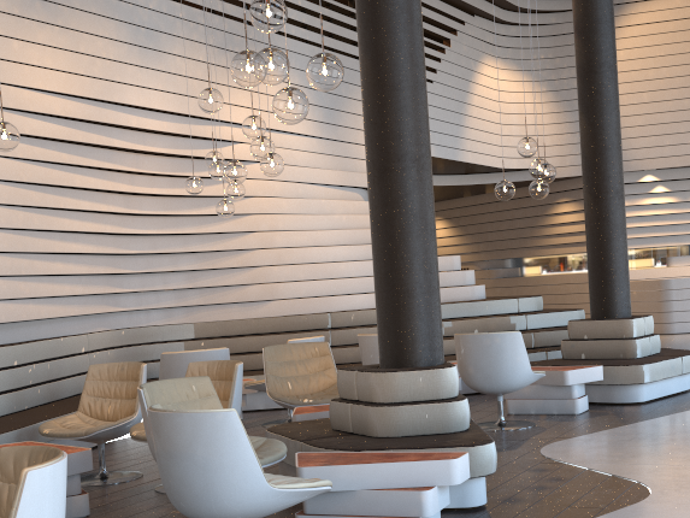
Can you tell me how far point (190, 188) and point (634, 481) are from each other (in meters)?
4.92

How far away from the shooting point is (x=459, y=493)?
17.7ft

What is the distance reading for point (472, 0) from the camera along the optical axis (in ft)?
53.2

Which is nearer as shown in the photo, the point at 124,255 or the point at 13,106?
the point at 13,106

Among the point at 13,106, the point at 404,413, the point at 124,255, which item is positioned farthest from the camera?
the point at 124,255

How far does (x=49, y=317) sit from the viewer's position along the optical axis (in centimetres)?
885

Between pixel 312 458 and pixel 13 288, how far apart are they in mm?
4003

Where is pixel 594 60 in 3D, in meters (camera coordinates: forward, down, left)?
(9.87, -1.81, -2.28)

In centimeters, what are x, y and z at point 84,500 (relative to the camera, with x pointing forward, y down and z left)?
(589, 136, 146)

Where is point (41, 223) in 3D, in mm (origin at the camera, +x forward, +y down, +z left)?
(8576, -282, 2445)

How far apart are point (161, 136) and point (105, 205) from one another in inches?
35.9

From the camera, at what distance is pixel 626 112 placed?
689 inches

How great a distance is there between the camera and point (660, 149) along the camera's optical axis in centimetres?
1737

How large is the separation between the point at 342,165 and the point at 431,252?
6741 millimetres

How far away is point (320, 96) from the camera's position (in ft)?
40.4

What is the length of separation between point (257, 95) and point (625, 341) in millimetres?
4501

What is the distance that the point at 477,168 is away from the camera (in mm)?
17090

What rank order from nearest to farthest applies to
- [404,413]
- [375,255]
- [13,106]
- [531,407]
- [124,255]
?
[404,413] → [375,255] → [13,106] → [531,407] → [124,255]

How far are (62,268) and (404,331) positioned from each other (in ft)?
13.4

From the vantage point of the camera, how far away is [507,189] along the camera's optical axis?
8710 mm

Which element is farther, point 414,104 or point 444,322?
point 444,322

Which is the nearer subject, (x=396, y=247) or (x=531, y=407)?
(x=396, y=247)

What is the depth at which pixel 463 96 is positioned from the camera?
1610 centimetres
